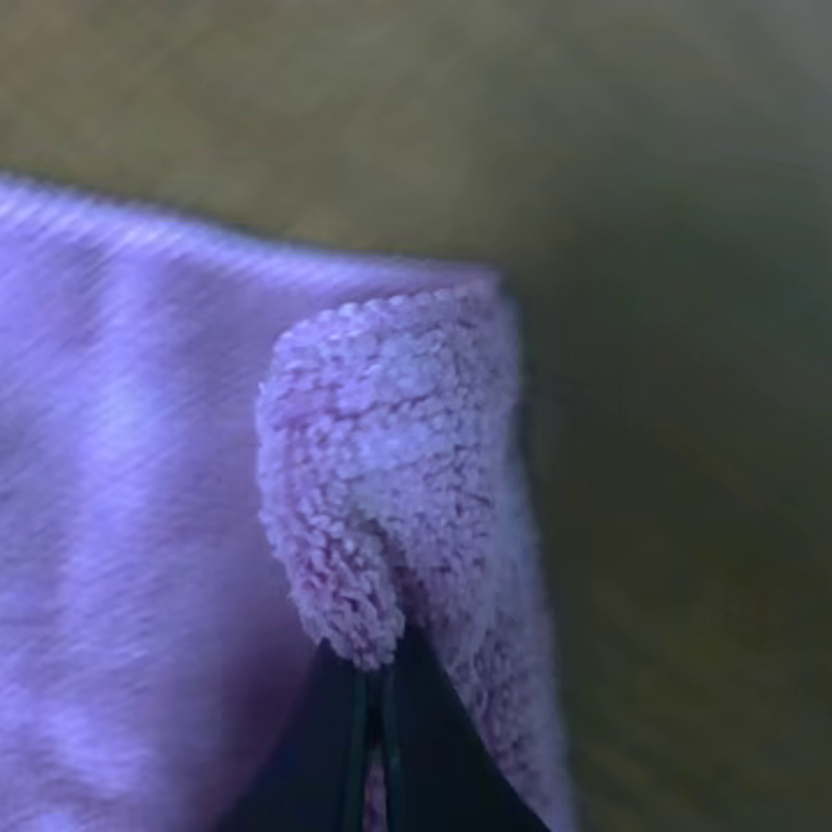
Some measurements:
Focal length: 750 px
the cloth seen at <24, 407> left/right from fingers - 0.048 m to the left
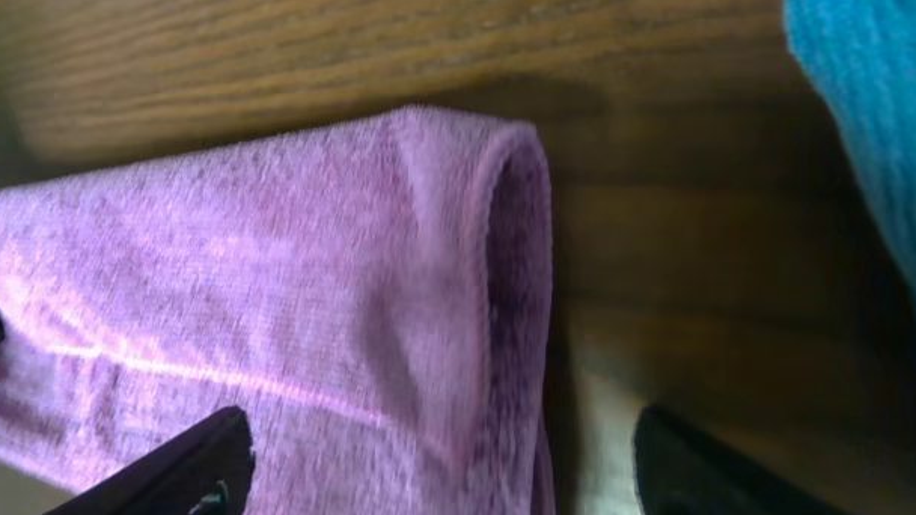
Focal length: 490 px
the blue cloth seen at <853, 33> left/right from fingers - 0.051 m to the right
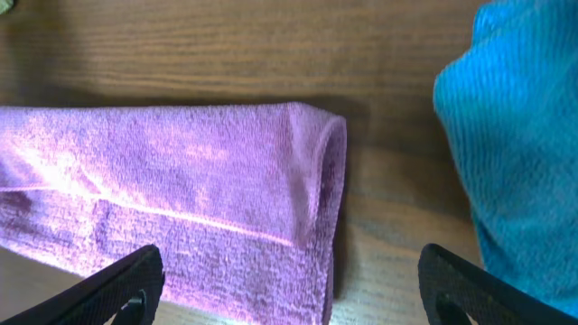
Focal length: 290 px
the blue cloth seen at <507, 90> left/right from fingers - 0.075 m to the right
